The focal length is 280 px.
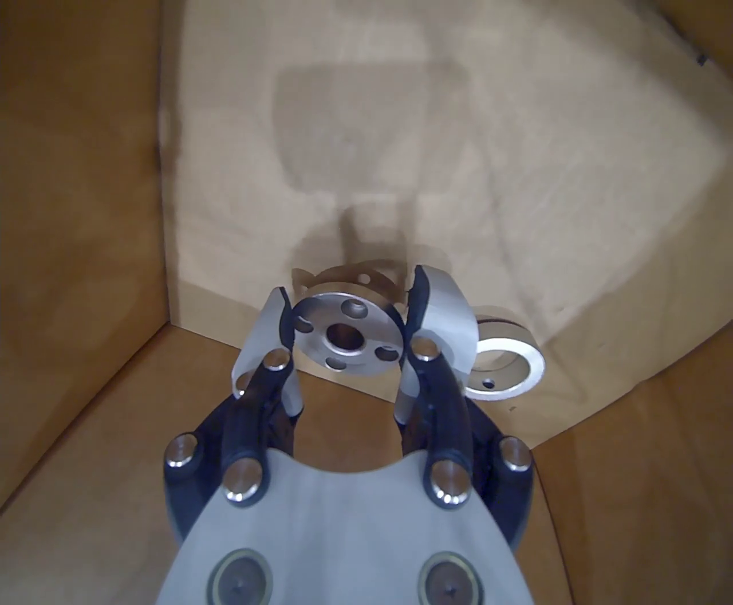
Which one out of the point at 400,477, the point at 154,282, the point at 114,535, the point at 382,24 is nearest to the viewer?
the point at 400,477

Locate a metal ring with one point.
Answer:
(504, 358)

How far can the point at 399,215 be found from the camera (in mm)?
117

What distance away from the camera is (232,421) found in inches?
2.81

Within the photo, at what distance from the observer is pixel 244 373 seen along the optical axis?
3.41 inches

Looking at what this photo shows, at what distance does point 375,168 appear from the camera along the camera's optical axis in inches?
4.24

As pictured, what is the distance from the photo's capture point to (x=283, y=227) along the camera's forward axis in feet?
0.43

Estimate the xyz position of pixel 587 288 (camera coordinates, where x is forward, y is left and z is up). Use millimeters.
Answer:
(121, -110, 2)

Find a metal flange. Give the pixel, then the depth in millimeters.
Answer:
[315,344], 128 millimeters

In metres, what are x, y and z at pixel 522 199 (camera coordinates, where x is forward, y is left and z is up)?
(0.104, -0.067, 0.037)

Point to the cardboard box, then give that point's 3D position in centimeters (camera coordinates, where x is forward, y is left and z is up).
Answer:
[86, 230], at (9.9, 10.0, 2.4)

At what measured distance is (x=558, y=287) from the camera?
4.86 inches

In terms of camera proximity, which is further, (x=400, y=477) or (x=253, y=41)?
(x=253, y=41)

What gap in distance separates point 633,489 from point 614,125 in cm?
18.6

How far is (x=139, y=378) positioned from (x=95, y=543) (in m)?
0.08

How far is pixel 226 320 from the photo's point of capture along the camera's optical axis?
17.4 centimetres

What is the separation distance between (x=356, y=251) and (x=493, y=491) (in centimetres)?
10.2

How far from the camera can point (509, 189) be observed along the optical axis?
10.3cm

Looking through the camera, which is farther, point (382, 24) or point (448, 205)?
point (448, 205)

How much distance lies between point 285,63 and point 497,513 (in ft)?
0.48
